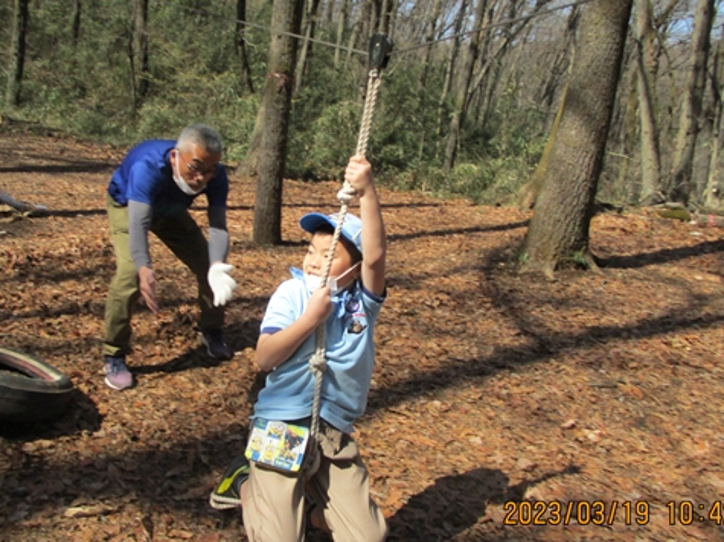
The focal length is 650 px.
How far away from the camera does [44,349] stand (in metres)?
4.46

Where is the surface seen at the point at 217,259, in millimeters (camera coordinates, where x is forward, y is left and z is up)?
(3853, 870, 69)

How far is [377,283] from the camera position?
2532 mm

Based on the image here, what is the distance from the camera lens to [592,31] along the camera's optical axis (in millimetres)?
6934

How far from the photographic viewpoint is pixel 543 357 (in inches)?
219

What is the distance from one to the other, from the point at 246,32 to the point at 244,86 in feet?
7.58

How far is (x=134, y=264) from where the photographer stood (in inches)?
146

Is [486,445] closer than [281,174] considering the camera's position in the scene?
Yes

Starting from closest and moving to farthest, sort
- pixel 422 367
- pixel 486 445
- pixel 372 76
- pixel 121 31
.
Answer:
pixel 372 76 < pixel 486 445 < pixel 422 367 < pixel 121 31

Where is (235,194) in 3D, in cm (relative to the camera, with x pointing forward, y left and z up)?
(1111, 220, 134)

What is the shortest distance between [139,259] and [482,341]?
3192 millimetres

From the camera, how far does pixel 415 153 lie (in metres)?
17.3

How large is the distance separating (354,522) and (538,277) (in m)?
5.01

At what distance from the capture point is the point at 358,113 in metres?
15.9

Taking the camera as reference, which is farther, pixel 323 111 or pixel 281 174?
pixel 323 111

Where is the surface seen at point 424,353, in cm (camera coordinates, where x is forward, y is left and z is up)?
(537, -50, -67)

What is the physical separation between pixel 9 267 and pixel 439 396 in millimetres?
3978

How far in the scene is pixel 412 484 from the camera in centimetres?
371

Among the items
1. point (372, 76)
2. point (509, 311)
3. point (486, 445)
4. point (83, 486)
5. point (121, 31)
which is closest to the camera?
point (372, 76)

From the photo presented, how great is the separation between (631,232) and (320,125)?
26.7ft

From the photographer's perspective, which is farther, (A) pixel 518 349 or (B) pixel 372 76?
(A) pixel 518 349

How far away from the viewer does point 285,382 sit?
264 cm

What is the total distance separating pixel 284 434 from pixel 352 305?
1.91 ft
